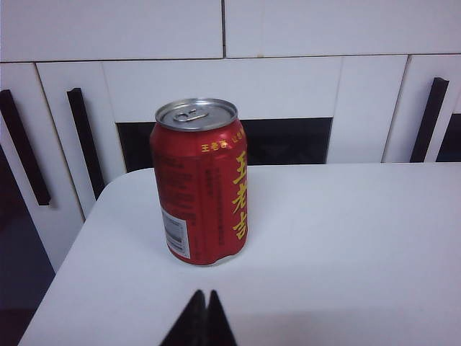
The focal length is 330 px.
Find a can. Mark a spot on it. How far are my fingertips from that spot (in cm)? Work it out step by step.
Where the fingertips would meet: at (204, 299), depth ≈ 9.6 cm
Can: at (197, 136), depth ≈ 19.2 cm
Forward = object depth - fingertip depth = 19.2 - 9.6 = 9.6 cm
Right of the fingertips ≈ -1.3 cm
Down from the fingertips ≈ -5.8 cm
Straight-line distance = √(forward² + right² + down²) = √(9.6² + (-1.3)² + (-5.8)²) = 11.3 cm
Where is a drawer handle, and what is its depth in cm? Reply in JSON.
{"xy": [439, 86], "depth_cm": 36.1}
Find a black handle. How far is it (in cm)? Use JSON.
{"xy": [74, 95], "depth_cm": 35.0}
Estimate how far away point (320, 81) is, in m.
0.363
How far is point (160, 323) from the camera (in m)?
0.205
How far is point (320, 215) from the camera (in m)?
0.293
